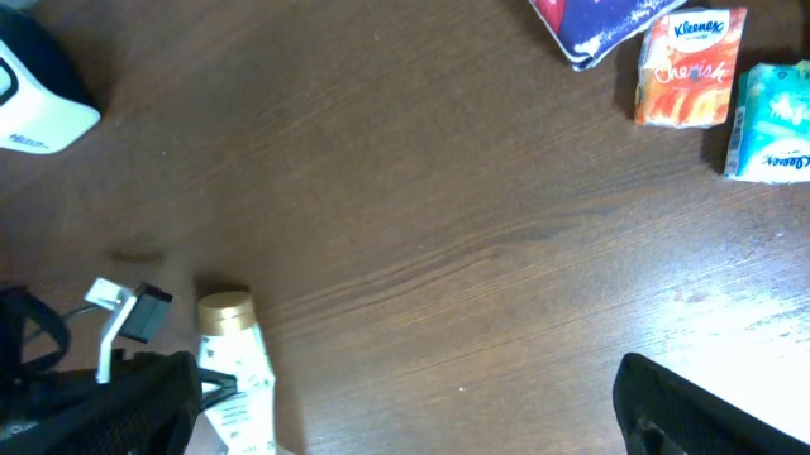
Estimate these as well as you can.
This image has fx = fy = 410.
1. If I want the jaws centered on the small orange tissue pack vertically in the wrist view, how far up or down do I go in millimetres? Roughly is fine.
58 millimetres up
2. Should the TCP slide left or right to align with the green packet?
right
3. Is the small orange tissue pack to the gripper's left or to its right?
right
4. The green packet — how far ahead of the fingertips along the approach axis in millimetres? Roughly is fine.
approx. 207 millimetres
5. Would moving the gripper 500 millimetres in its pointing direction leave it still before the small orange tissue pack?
nope
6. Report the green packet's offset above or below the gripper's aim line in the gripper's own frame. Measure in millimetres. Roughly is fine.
7 millimetres up
